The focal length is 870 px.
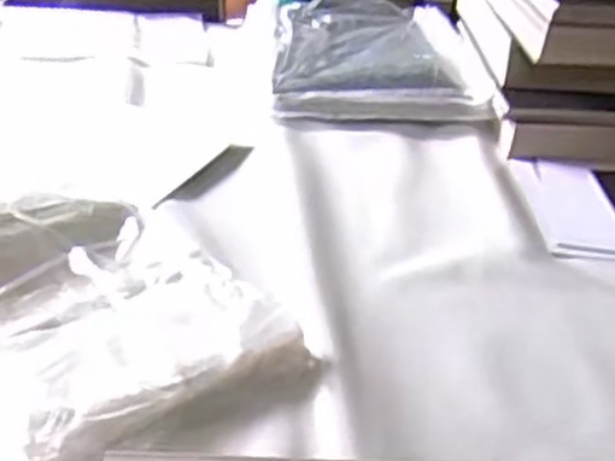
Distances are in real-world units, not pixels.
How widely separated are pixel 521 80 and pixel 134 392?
25.68 inches

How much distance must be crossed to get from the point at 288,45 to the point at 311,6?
0.483ft

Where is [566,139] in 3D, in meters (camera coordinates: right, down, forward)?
(0.296, -0.104, 0.995)

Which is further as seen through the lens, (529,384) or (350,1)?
(350,1)

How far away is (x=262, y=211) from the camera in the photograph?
2.751 feet

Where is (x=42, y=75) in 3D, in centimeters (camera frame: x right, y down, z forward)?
(-33.5, -19.6, 111.3)

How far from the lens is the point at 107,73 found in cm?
113.6

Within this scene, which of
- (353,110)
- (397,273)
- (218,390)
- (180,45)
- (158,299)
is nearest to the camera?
(218,390)

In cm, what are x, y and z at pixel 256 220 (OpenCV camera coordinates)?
(-4.8, -1.0, 82.0)

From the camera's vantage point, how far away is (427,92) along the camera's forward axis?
1.035 meters

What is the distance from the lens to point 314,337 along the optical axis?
0.669m

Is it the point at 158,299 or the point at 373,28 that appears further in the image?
the point at 373,28

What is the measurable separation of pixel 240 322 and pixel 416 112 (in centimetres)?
47.3

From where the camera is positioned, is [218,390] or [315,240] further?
[315,240]

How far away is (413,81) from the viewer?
103.4cm

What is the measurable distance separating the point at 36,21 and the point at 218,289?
2.454 ft

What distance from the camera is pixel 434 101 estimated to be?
40.77 inches

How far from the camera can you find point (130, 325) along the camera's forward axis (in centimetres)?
62.5

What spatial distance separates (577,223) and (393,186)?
18.7cm

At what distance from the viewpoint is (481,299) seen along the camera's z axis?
735 mm

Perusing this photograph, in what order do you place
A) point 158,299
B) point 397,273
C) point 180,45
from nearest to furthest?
point 158,299, point 397,273, point 180,45

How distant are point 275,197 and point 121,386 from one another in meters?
0.336

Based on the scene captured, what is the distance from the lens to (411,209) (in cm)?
86.1
